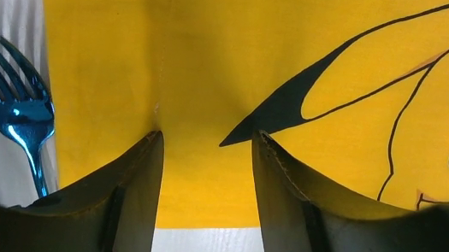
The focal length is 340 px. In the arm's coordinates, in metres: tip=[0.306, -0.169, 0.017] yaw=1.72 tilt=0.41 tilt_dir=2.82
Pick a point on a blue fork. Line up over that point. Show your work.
Blue fork: at (24, 115)
Where the gripper would land: (205, 138)
Error right in the picture ~ -0.073 m
Error up in the picture ~ 0.019 m
Picture right, in the arm's axes = (cos(yaw), sin(yaw)) = (cos(1.72), sin(1.72)) = (-0.149, 0.989)
Picture up, in the arm's axes = (-sin(yaw), cos(yaw)) = (-0.989, -0.149)
Move = error right * picture right + error up * picture up = -0.073 * (-0.149, 0.989) + 0.019 * (-0.989, -0.149) = (-0.008, -0.075) m
New position = tip + move = (0.306, -0.169) + (-0.008, -0.075) = (0.298, -0.244) m
Length of the move = sqrt((-0.008)**2 + (-0.075)**2) = 0.075 m
Lined up already (within 0.02 m)? 0.075 >= 0.02, so no
